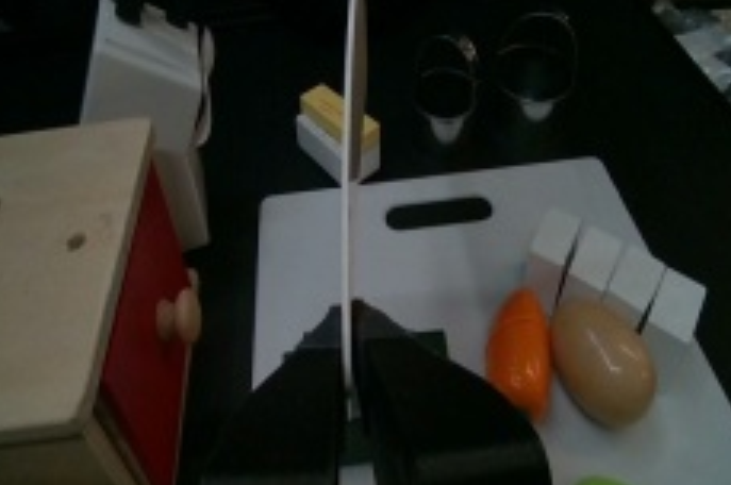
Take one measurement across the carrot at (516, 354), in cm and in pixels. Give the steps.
True span ≈ 3.1 cm
Opposite edges: (486, 354), (550, 354)
Apparent span = 550 - 486 = 64 px
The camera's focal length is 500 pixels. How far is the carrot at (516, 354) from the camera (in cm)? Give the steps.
Distance from the camera = focal length · true span / apparent span = 500 · 3.1 / 64 = 24.2 cm
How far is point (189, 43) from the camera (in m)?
0.325
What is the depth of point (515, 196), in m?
0.360
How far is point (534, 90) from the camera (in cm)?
38.9
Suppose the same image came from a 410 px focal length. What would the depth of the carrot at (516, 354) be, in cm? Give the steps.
Distance from the camera = focal length · true span / apparent span = 410 · 3.1 / 64 = 19.9 cm
